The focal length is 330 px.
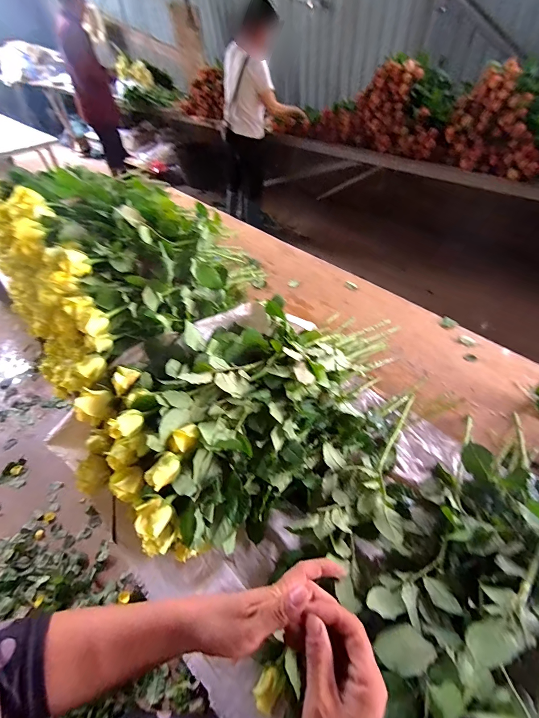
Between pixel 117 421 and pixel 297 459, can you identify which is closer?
pixel 117 421

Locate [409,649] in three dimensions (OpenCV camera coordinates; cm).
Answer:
(16.9, 35.2, 39.6)

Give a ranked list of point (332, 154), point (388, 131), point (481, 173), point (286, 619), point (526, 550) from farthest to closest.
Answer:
point (332, 154)
point (388, 131)
point (481, 173)
point (526, 550)
point (286, 619)

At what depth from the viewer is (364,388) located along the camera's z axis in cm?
78.8

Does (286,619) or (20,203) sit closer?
(286,619)

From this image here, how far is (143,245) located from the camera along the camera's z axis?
2.212 ft

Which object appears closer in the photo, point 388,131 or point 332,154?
point 388,131

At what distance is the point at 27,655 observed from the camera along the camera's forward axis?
0.863 feet

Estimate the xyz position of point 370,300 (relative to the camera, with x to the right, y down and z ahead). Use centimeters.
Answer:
(31.6, -18.3, 102.9)

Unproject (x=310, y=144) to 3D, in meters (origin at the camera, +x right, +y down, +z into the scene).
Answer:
(0.306, -1.591, 2.429)

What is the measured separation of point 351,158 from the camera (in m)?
2.32

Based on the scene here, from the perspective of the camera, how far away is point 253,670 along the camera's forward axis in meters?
0.45

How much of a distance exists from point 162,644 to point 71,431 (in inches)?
15.71

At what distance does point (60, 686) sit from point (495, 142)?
8.105 feet

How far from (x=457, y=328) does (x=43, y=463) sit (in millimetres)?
1764

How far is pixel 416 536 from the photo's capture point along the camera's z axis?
575mm

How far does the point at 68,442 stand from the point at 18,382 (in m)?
1.70

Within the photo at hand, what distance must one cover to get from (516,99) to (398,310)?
1.54m

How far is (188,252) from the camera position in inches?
28.62

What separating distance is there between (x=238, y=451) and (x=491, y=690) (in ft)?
1.28

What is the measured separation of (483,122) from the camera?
1745mm

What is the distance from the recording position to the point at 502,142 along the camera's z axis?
67.81 inches

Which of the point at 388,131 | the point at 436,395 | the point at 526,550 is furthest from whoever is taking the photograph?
the point at 388,131
